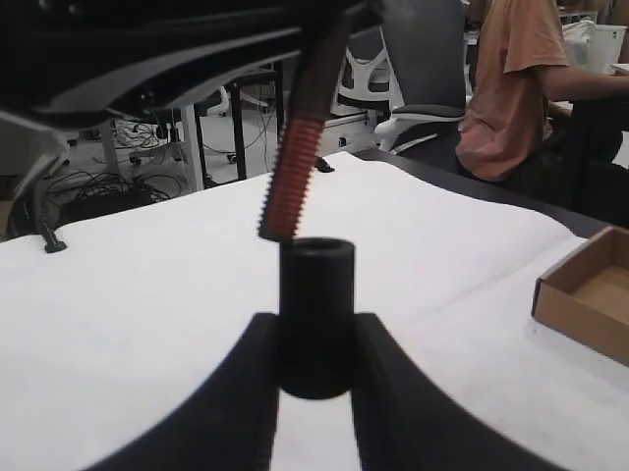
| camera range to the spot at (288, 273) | 106 mm. |
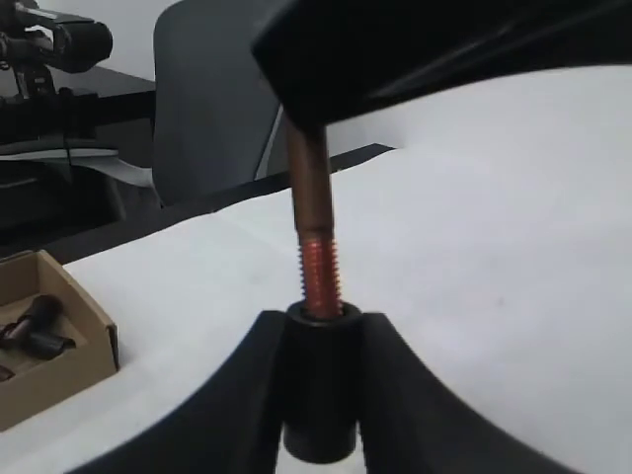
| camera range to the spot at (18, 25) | 1096 mm. |
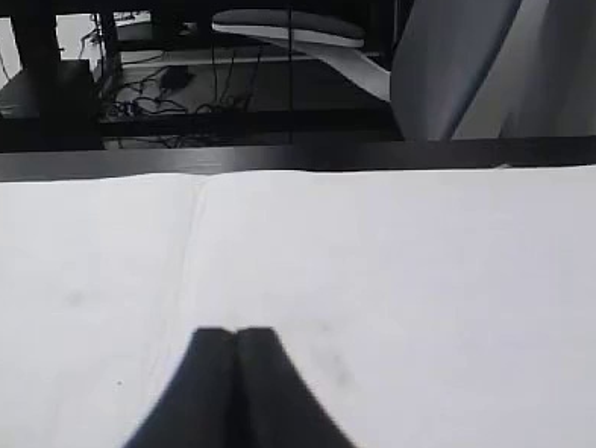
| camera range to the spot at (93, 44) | 2741 mm. |
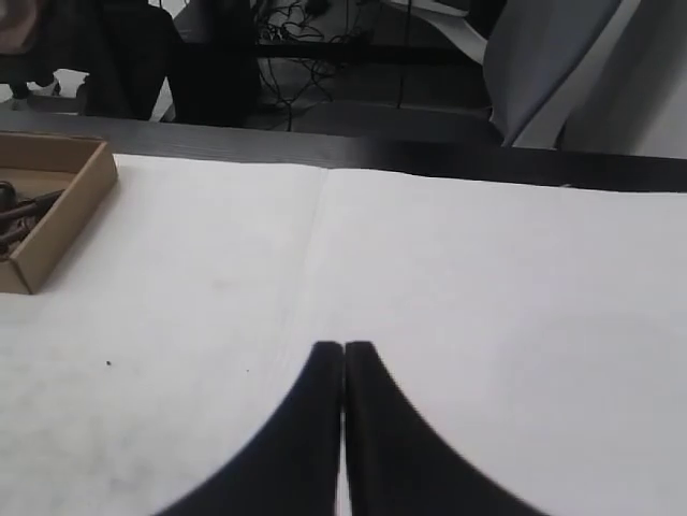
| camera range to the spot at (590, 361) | 359 mm. |
